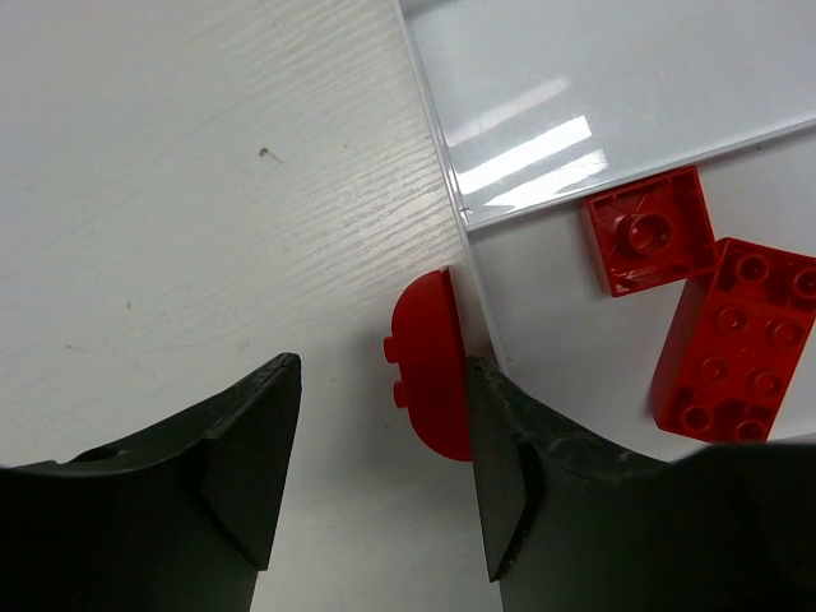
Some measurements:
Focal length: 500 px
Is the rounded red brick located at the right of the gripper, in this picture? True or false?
true
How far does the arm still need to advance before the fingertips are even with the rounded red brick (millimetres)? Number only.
6
